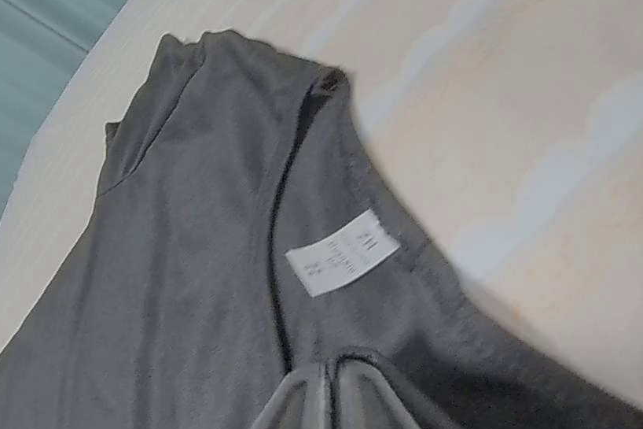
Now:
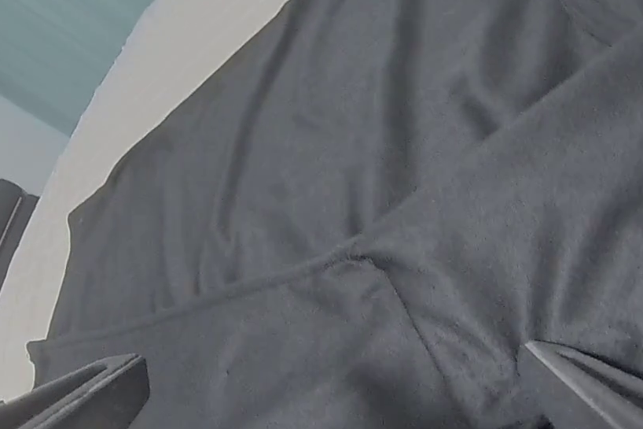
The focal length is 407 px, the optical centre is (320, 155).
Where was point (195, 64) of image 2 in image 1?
[45, 254]
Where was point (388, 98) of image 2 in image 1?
[138, 392]
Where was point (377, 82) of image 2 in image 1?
[133, 368]
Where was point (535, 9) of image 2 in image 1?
[234, 322]
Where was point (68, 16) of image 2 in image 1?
out of view
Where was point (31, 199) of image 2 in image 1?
out of view
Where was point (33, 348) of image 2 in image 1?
out of view
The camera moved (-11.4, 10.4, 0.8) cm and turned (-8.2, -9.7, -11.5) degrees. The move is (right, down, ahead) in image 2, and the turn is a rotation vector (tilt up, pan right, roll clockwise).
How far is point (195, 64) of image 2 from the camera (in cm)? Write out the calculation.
Match in image 1: (45, 254)
Lens distortion: too large to triangulate
Depth by eye ≈ 47.9 cm
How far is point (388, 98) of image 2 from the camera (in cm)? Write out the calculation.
Match in image 1: (138, 392)
Lens distortion: too large to triangulate
Depth by eye ≈ 20.1 cm
